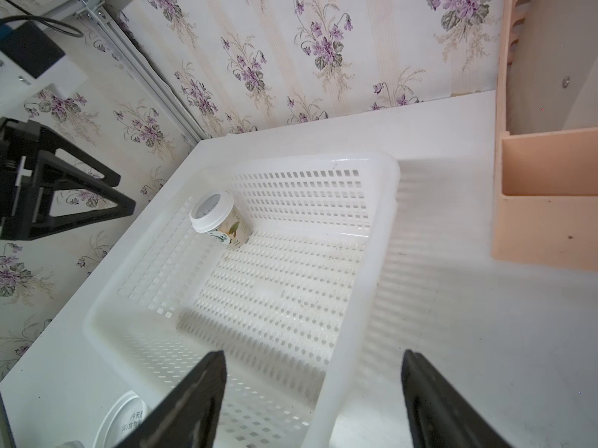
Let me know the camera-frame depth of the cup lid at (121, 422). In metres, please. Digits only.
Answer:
0.25
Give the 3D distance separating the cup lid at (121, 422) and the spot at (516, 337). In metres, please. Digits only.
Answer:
0.37
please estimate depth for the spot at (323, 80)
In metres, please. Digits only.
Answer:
0.54
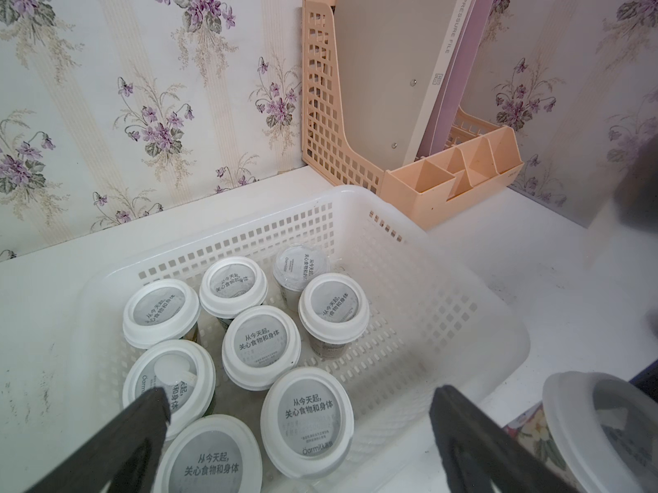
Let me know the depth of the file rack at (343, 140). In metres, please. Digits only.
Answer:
0.51
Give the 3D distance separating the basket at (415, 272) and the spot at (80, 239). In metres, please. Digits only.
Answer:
0.52
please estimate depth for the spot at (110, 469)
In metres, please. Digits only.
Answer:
0.06
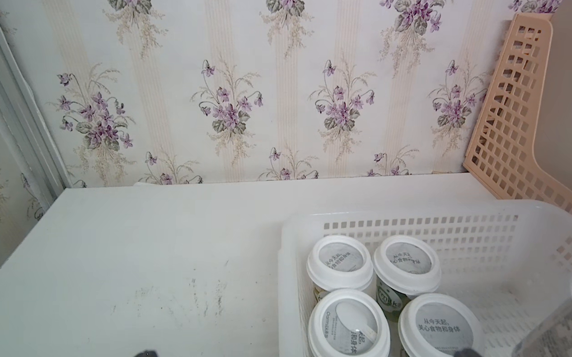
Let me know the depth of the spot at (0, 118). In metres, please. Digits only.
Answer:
0.50
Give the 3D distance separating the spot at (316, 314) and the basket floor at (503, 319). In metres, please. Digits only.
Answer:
0.25
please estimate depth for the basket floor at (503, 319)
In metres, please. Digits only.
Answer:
0.34
